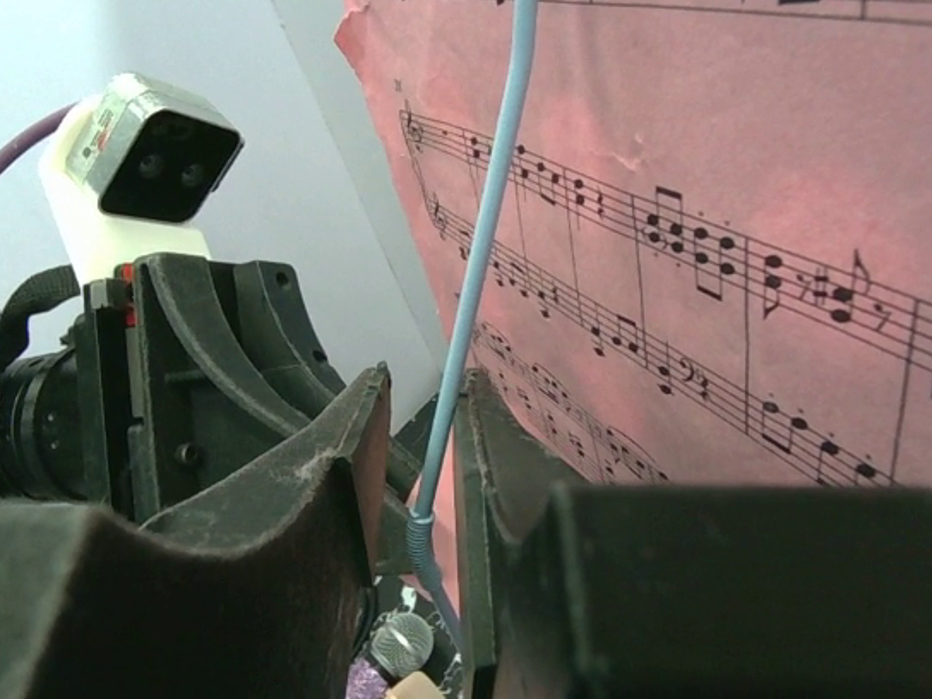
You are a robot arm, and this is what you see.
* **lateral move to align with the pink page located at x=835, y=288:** 2 in to the right
